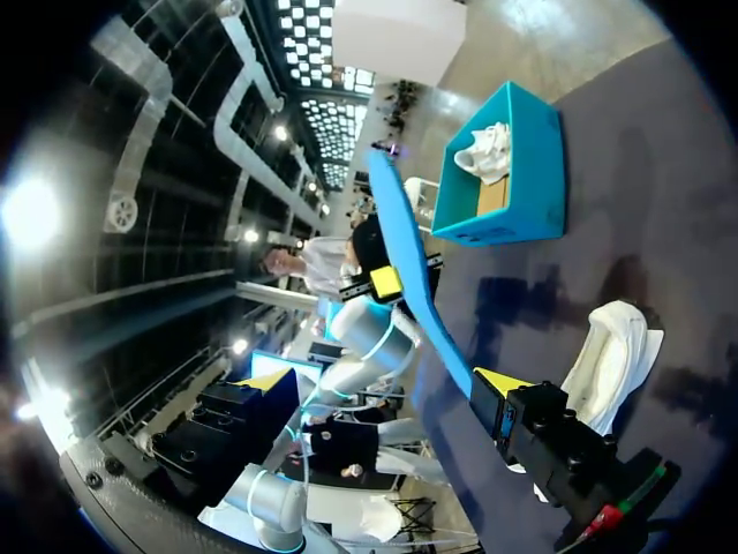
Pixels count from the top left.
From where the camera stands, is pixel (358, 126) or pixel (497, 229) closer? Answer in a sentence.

Weighing pixel (358, 126) against pixel (497, 229) for camera distance, the nearer is pixel (497, 229).

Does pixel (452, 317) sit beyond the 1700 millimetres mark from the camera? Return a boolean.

False

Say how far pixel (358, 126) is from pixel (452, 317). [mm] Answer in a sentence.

In the real scene, pixel (358, 126) and pixel (452, 317) are separated by 7394 millimetres, point to point.

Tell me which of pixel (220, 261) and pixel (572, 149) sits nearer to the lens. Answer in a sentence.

In this photo, of pixel (220, 261) and pixel (572, 149), the one closer to the camera is pixel (572, 149).

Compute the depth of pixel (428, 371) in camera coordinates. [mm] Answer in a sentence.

The distance between the lens and pixel (428, 371) is 857 millimetres.

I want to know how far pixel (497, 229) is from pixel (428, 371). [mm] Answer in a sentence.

As the crow flies, pixel (497, 229) to pixel (428, 371) is 610 millimetres.

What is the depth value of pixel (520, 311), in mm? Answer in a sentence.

The camera depth at pixel (520, 311) is 440 millimetres.

